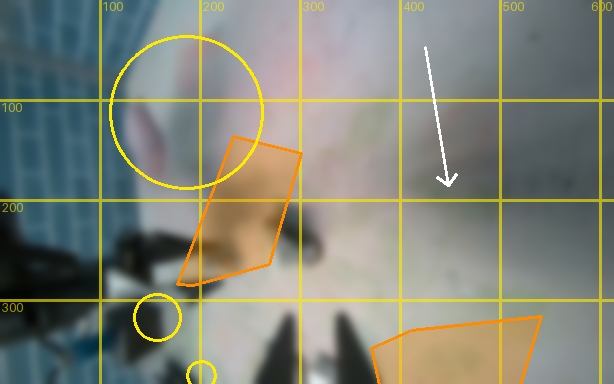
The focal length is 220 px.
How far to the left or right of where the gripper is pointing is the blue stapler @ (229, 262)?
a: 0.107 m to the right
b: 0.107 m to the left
b
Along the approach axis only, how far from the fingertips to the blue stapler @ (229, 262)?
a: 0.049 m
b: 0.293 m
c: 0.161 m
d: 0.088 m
c
